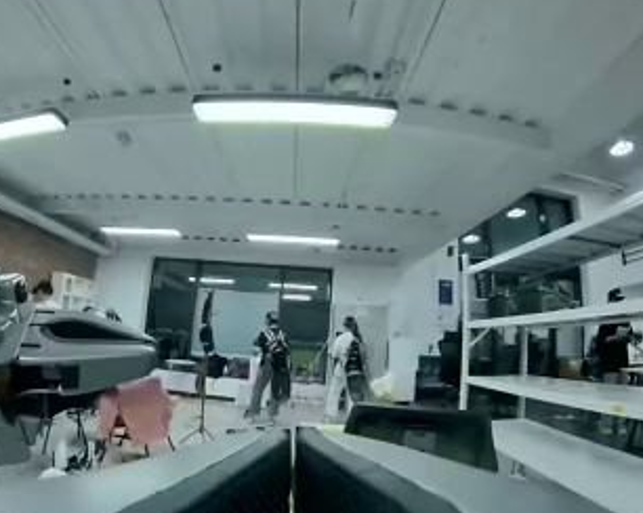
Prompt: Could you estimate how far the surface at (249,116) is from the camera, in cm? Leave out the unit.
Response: 180.0

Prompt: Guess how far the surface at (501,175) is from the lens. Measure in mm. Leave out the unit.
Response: 2903

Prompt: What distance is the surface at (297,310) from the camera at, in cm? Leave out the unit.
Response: 563.9

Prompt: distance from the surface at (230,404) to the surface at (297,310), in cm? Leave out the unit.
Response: 200.9

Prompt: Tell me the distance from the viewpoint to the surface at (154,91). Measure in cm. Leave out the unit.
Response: 201.4

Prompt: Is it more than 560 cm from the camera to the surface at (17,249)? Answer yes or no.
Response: No.

